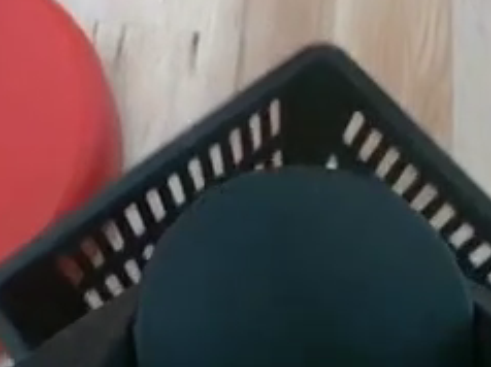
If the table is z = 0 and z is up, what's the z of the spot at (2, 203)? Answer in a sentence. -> It's 2.7 centimetres up.
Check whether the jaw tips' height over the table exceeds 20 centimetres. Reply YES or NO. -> NO.
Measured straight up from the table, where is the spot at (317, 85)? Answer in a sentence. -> Its height is 5.1 centimetres.
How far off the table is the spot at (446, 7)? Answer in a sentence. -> It's 0.0 centimetres up.
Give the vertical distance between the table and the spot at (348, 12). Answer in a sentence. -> Its height is 0.0 centimetres.
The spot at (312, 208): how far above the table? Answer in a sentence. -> It's 12.2 centimetres up.
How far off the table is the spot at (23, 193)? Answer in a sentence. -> Its height is 2.7 centimetres.
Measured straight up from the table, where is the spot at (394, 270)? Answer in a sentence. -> It's 12.1 centimetres up.
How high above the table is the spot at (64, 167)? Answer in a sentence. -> Its height is 2.6 centimetres.
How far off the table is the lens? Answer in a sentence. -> It's 20.8 centimetres up.
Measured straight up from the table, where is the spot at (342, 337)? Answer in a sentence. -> It's 12.1 centimetres up.
